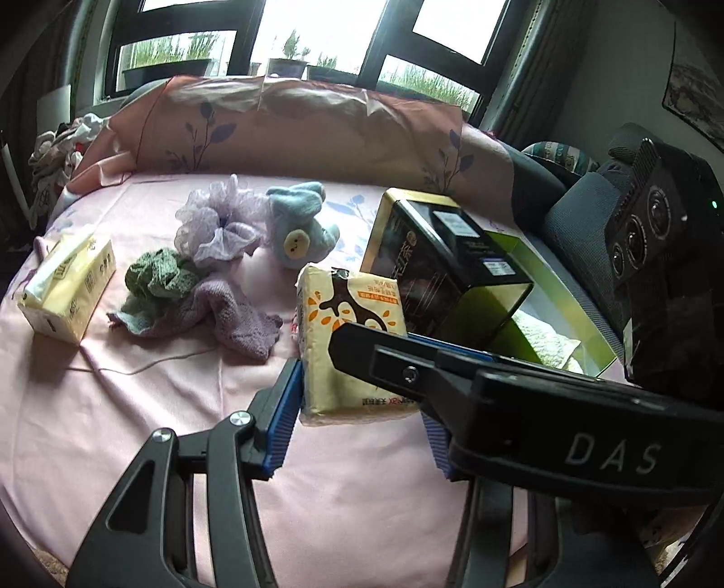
**What depth does the camera see the spot at (x=344, y=67) at?**
Approximately 0.968 m.

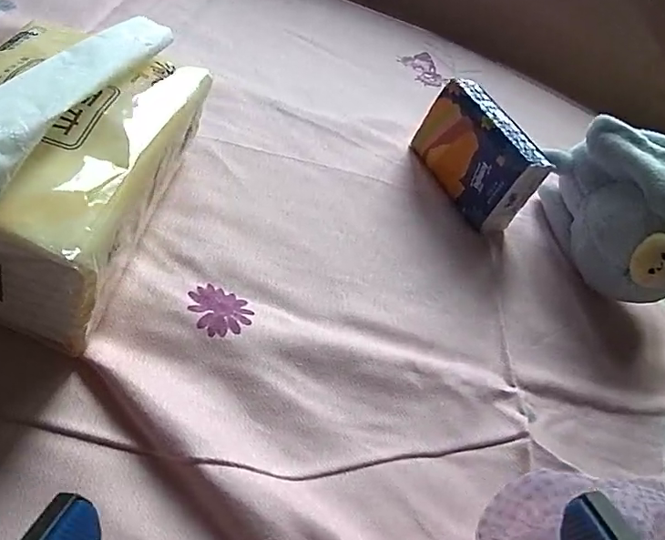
**What depth does the camera see the spot at (x=618, y=382) at?**
Approximately 0.257 m.

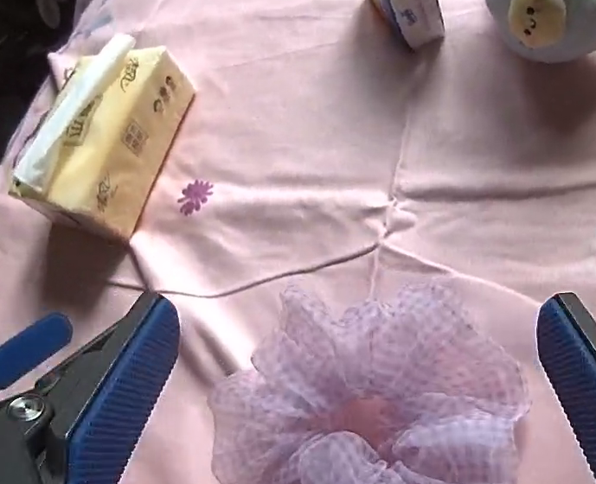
**What depth does the camera see the spot at (x=486, y=14) at?**
Approximately 0.273 m.

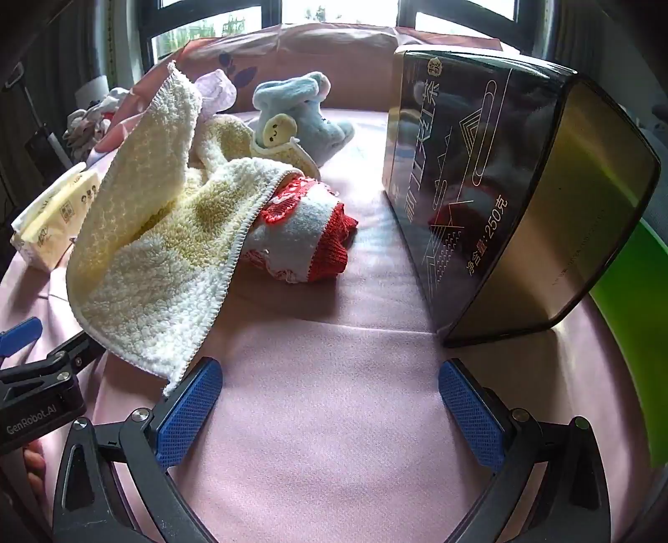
**What depth does the camera see the spot at (x=406, y=313) at?**
Approximately 0.135 m.

